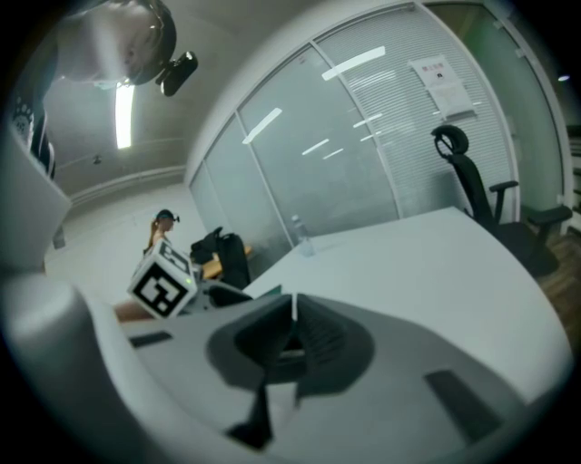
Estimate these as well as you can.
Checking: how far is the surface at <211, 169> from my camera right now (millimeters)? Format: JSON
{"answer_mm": 1880}

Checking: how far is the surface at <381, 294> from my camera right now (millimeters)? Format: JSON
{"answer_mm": 298}

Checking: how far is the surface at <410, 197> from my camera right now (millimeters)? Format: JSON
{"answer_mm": 787}

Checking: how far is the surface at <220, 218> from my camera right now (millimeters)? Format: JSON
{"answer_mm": 2223}

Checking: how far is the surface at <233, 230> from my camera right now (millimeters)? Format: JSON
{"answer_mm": 2104}

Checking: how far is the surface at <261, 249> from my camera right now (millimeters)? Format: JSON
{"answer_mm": 1877}

